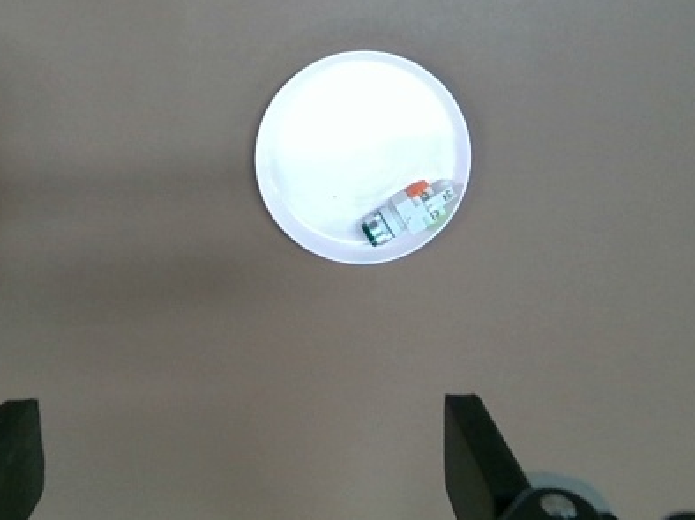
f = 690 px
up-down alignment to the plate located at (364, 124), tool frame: Up by 4.2 cm
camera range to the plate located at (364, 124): 59.4 cm
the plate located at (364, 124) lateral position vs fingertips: Right by 8.1 cm
